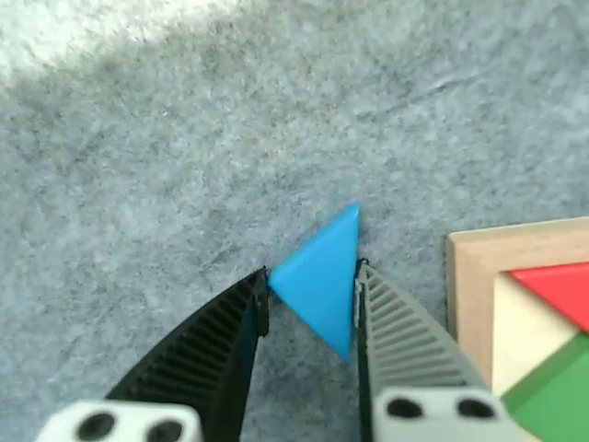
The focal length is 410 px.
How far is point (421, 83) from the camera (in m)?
0.104
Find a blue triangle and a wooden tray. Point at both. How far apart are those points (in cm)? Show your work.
Blue triangle: at (321, 286), depth ~ 11.6 cm
Wooden tray: at (471, 286), depth ~ 11.4 cm
Difference in the image plane ~ 4.1 cm
Depth difference = 11.6 - 11.4 = 0.2 cm
Total distance = sqrt(difference in the image plane**2 + depth difference**2) = sqrt(4.1**2 + 0.2**2) = 4.1 cm
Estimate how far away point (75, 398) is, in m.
0.142
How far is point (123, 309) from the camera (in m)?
0.130
